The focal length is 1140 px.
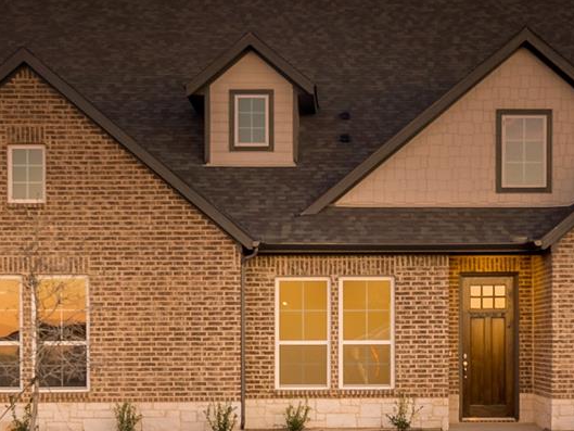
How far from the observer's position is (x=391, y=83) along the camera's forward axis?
25196 mm

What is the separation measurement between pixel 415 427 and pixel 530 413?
99.7 inches

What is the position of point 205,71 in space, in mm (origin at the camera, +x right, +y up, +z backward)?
(-1592, 2825, -22352)

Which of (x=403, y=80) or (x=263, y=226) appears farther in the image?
(x=403, y=80)

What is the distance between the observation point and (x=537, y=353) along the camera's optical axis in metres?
21.7

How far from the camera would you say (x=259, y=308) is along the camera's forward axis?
69.8 ft

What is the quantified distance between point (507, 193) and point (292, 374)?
5499mm

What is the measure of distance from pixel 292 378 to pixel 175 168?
16.0ft

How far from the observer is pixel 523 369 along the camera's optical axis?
72.3ft

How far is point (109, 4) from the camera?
92.8 feet

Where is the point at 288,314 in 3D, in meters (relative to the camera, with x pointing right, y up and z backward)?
(0.02, -1.86, -21.44)

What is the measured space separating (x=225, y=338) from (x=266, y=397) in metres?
1.48

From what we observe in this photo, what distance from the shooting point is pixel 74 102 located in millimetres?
20796

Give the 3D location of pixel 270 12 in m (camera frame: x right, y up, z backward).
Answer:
(-0.39, 4.94, -27.76)

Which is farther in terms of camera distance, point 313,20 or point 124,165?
point 313,20

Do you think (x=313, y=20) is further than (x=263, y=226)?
Yes

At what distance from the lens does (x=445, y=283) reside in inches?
830

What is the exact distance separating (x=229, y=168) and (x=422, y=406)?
612 cm

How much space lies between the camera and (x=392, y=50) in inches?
1032

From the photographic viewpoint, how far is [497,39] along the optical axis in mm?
26594

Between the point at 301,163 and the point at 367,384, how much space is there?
15.8 feet
